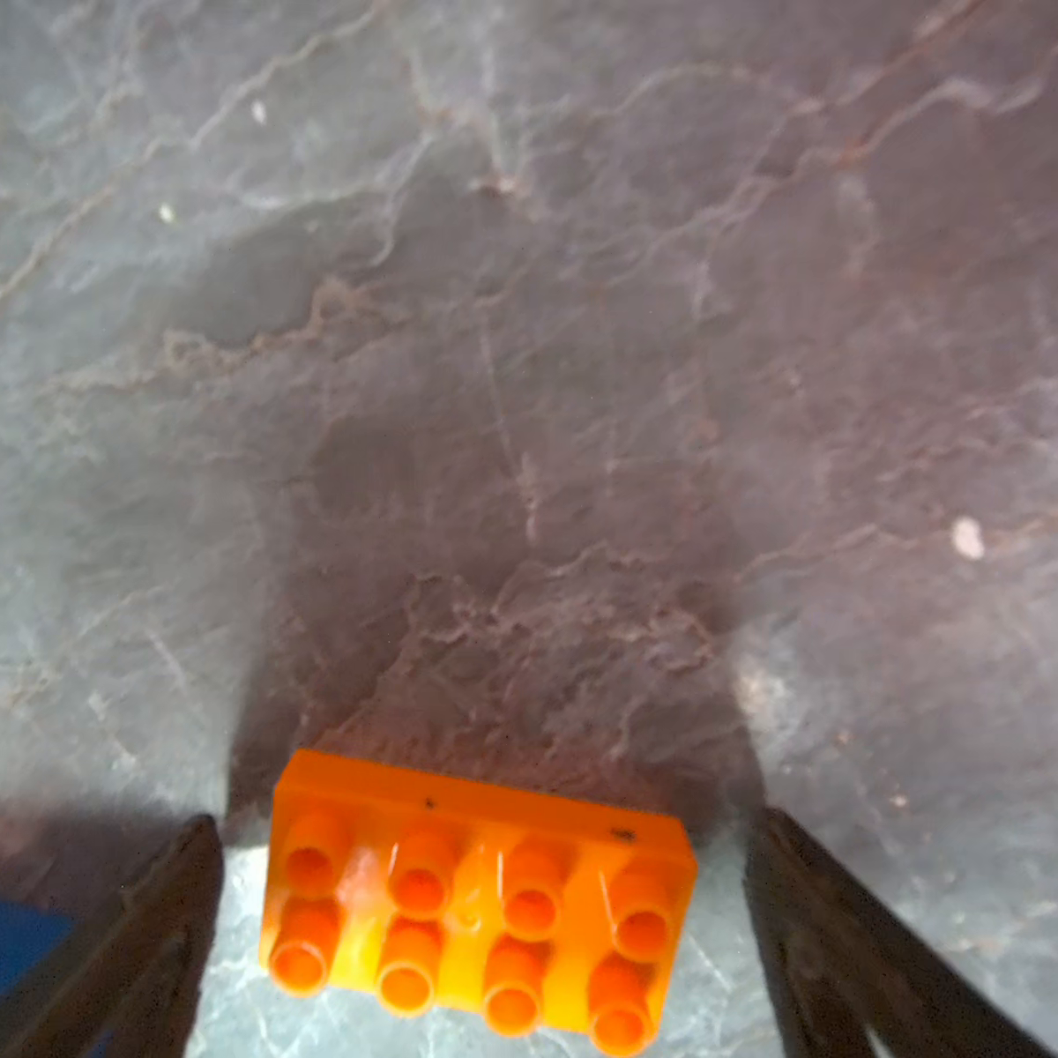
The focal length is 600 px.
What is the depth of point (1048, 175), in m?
0.08
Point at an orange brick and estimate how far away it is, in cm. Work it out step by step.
Pixel: (495, 901)
Endpoints: (269, 868), (677, 942)
Size in the image = √((677 - 269)² + (942 - 868)²) = 415 px
Real size ≈ 6.1 cm
Depth = focal length × real size / size in the image = 600 × 6.1 / 415 = 8.8 cm
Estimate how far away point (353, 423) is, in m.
0.09
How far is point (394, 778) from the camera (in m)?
0.09
